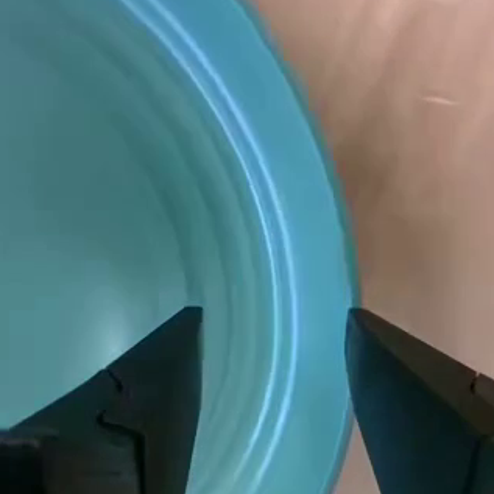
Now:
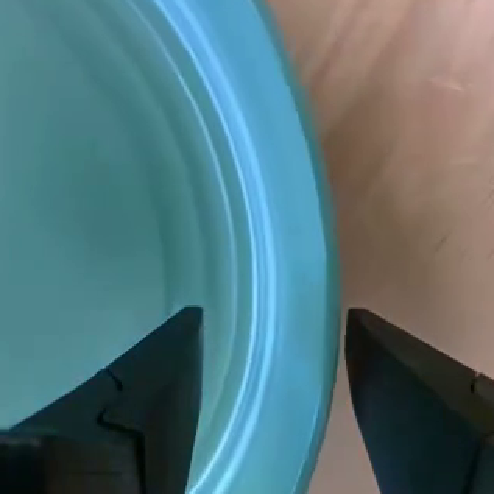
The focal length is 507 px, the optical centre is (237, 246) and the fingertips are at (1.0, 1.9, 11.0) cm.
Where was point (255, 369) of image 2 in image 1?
[282, 367]
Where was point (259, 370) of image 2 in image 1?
[286, 368]
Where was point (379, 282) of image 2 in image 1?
[389, 278]
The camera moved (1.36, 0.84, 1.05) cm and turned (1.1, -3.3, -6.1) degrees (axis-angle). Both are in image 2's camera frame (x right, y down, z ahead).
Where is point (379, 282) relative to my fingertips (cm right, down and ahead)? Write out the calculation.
In image 1: (389, 278)
Lens distortion: small
With the camera's turn undone = (389, 278) rotated by (-1.1, 3.3, 6.1) degrees = (417, 306)
Shift in x = 417 − 379 = 38 px
Pixels from centre = 417 − 237 = 180 px
Depth = (focal length × move right − pixels from centre × move ahead) / shift = (507 × 1.36 − 180 × 1.05) / 38 = (689.52 − 189) / 38 = 500.52 / 38 = 13.2 cm
Right of the camera = (x − centre x) × depth / focal length = (379 − 237) × 13.2 / 507 = 3.7 cm
Down from the camera = (y − centre y) × depth / focal length = (282 − 246) × 13.2 / 507 = 0.9 cm
Offset = (right, down, depth) − fingertips = (3.7, 0.9, 13.2) − (1.0, 1.9, 11.0) = (2.7, -1.0, 2.2) cm
Between the fingers? no
